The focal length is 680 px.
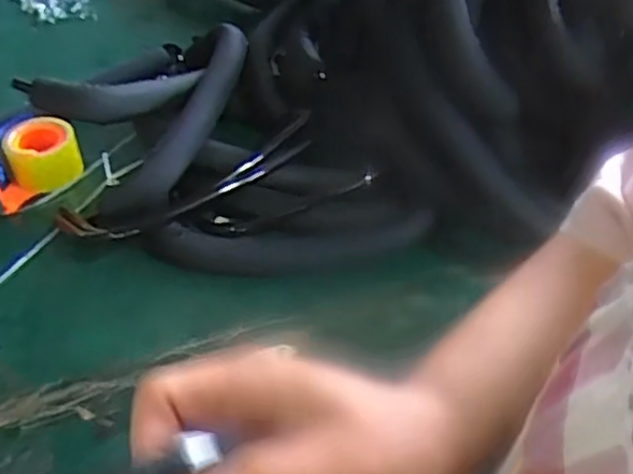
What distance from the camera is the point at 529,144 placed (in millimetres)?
1228

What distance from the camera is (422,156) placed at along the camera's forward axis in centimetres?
125.5

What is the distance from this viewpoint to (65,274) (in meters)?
0.86

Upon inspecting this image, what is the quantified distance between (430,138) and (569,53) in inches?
12.56

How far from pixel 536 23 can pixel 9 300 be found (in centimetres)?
76.9

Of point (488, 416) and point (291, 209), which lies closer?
point (488, 416)

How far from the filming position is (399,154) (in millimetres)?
1239

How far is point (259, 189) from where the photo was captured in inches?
37.94

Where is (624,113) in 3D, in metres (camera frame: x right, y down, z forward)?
(0.543, -0.217, 1.192)

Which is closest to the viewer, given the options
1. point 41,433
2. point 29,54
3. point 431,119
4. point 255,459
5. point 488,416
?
point 255,459

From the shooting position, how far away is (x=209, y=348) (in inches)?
32.70

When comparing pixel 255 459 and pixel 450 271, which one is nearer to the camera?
pixel 255 459

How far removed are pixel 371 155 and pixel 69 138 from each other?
1.788 ft

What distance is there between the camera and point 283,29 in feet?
3.58

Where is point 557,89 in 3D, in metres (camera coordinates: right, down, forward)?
(0.382, -0.233, 1.076)

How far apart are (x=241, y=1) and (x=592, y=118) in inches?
26.54

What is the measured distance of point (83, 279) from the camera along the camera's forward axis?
0.87m

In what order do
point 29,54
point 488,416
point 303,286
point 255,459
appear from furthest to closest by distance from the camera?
point 29,54 → point 303,286 → point 488,416 → point 255,459

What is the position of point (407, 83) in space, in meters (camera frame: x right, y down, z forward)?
(0.162, -0.271, 1.205)

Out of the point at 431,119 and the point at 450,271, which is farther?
the point at 431,119

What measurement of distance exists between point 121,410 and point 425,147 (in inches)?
29.16

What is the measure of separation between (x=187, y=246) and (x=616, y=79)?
28.45 inches

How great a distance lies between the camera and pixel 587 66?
102.0 cm
